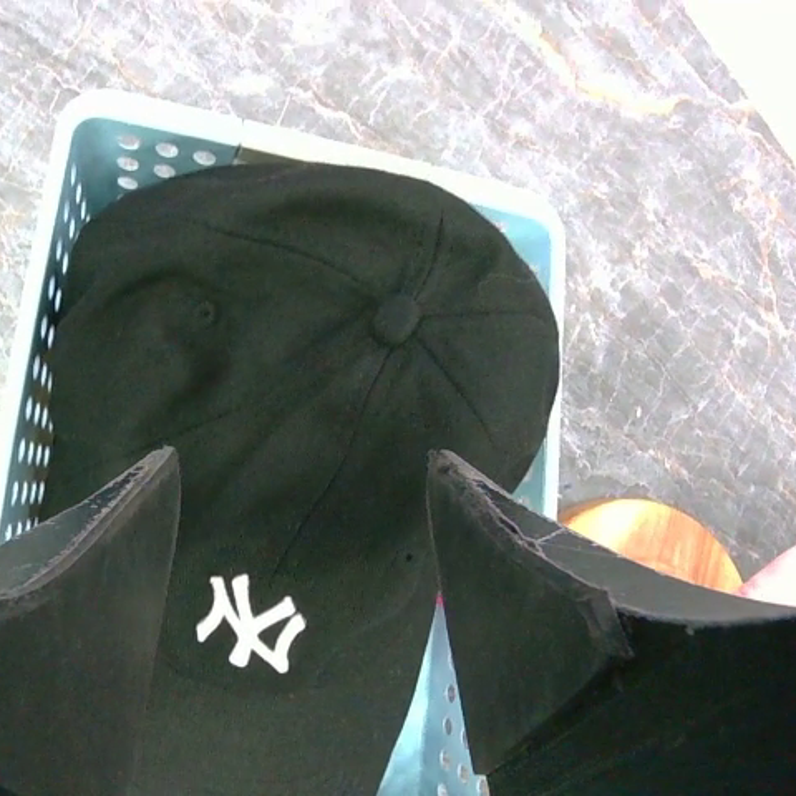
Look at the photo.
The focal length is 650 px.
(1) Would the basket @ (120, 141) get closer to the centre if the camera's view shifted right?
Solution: No
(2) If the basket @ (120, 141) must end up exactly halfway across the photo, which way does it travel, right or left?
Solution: Right
